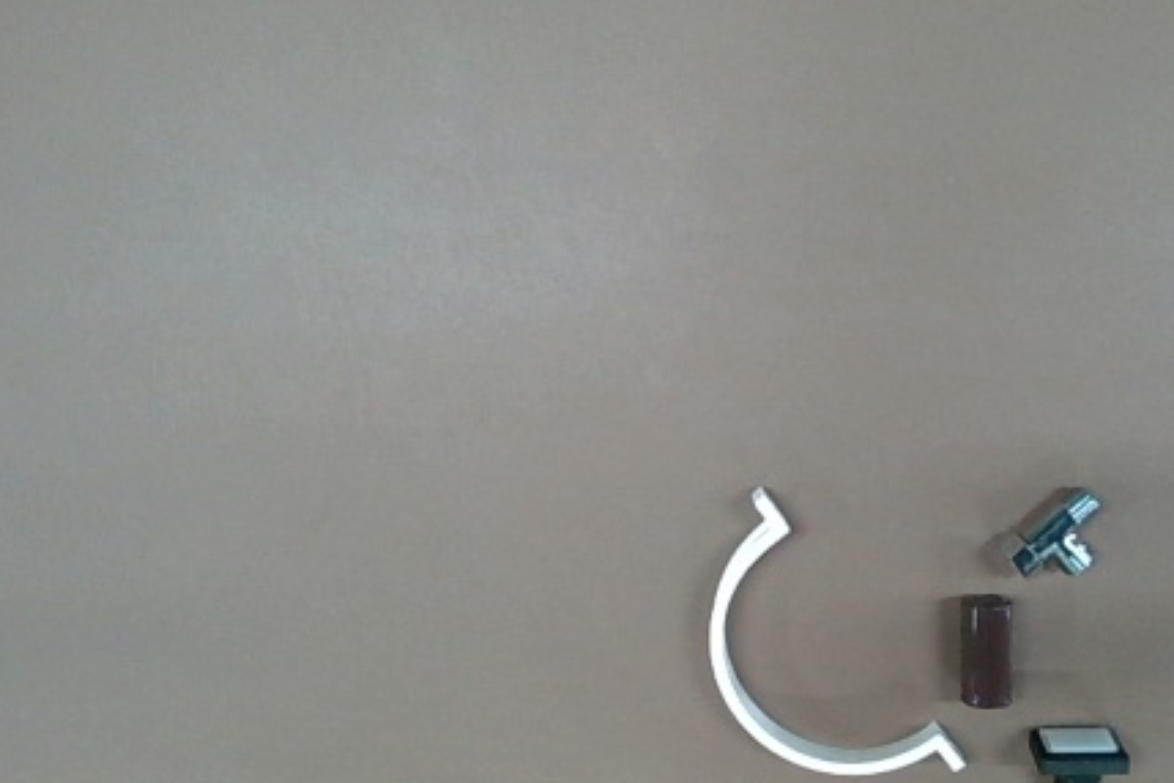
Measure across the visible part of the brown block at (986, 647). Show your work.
Actual span ≈ 6.5 cm
Edge pixels: (986, 595), (986, 707)
Apparent span = 707 - 595 = 112 px
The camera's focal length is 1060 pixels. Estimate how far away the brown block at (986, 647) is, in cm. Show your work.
Depth = focal length · actual span / apparent span = 1060 · 6.5 / 112 = 61.5 cm
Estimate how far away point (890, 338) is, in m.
0.602
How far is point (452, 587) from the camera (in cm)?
63.7
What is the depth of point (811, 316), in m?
0.602
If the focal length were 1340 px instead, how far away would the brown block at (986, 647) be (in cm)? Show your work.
Depth = focal length · actual span / apparent span = 1340 · 6.5 / 112 = 77.8 cm
